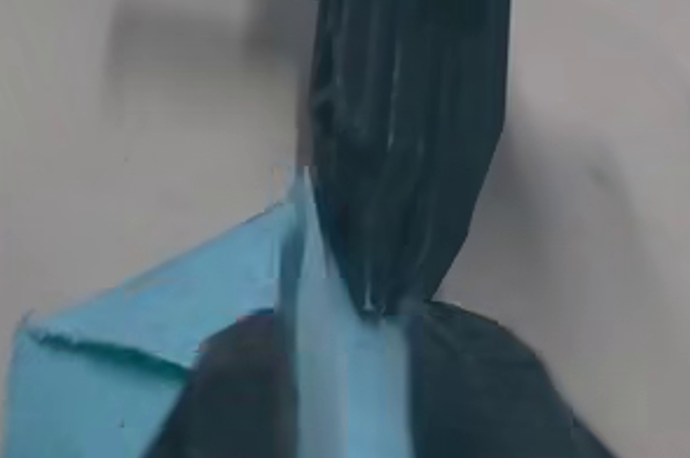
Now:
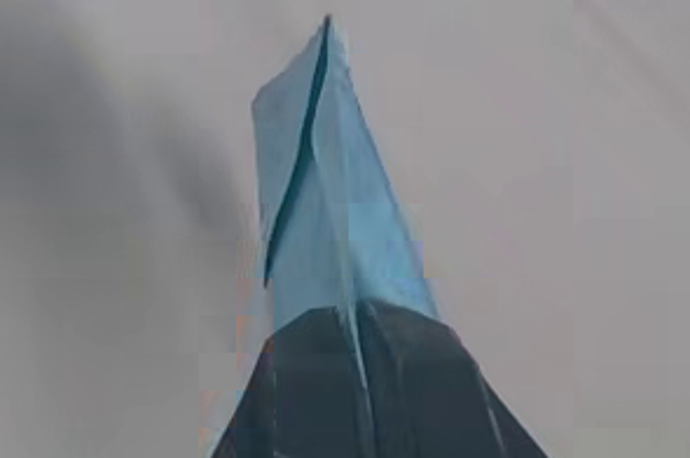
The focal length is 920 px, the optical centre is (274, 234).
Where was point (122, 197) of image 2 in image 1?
hidden
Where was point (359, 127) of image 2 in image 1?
moved
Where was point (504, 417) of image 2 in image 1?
on the gripper
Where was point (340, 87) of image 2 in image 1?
moved
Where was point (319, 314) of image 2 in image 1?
on the gripper
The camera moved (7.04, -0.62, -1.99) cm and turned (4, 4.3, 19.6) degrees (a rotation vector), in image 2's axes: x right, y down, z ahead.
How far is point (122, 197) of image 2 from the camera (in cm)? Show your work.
Match in image 1: hidden, so can't triangulate
Depth by eye ≈ 27.8 cm
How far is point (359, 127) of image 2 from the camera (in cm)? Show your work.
Match in image 1: it moved, so can't triangulate
Depth by eye ≈ 13.3 cm
